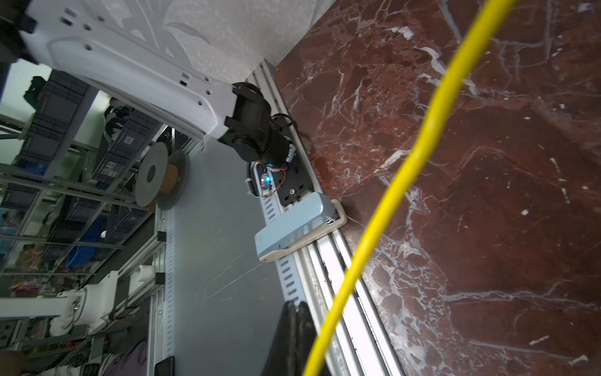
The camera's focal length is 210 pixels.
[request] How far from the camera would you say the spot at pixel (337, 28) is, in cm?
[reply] 45
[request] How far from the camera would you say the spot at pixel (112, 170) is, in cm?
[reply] 206
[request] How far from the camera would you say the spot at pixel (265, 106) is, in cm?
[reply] 33
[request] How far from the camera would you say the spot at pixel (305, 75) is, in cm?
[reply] 47
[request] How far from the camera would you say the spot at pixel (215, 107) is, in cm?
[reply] 28
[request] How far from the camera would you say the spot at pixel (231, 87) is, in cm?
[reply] 30
